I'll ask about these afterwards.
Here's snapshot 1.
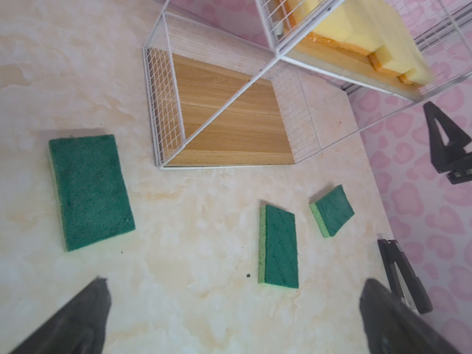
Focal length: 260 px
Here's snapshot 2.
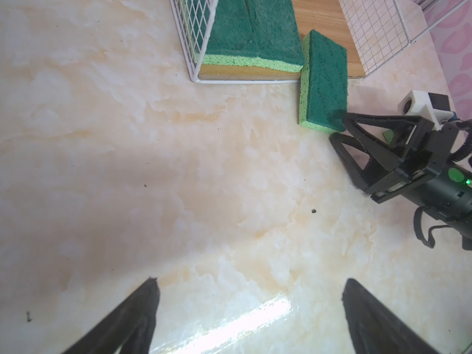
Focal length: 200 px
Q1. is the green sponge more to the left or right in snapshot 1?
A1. Left

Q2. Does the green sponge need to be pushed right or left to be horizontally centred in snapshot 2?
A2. Left

